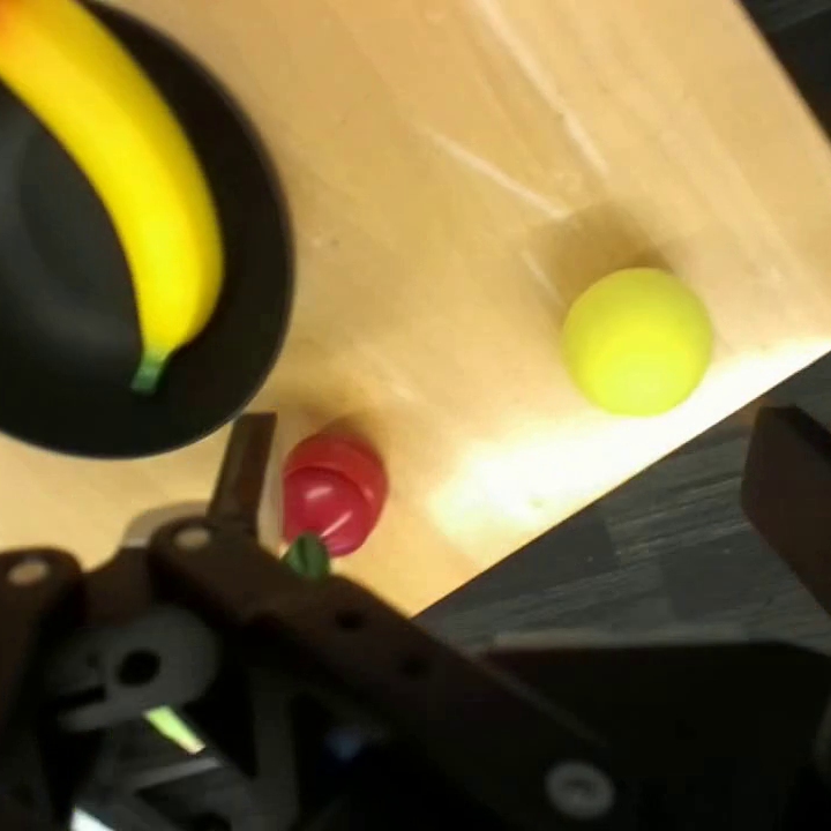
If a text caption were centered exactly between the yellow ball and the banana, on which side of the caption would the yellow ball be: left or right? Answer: right
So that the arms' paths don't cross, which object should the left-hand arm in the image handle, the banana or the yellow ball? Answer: the banana
